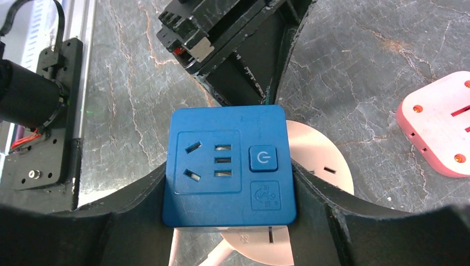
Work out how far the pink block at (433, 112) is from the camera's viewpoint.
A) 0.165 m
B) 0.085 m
A
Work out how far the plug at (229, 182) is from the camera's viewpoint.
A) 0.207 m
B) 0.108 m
B
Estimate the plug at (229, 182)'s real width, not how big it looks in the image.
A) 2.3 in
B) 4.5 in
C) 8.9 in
A
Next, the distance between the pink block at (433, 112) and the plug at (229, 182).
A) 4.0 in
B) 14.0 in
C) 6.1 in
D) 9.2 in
C
